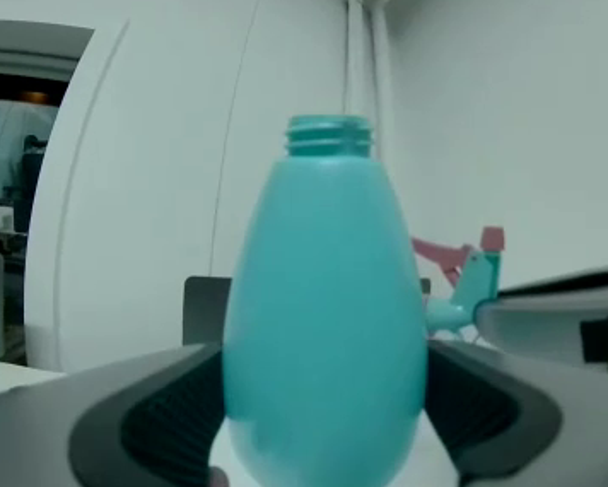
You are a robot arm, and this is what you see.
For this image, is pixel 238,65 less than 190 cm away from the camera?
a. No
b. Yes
b. Yes
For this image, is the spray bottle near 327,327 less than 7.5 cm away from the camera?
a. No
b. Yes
b. Yes
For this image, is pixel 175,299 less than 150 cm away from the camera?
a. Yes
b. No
a. Yes
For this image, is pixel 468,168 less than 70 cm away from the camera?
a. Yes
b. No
b. No
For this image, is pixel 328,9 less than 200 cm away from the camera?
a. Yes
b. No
a. Yes
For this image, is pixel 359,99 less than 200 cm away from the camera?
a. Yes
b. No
a. Yes
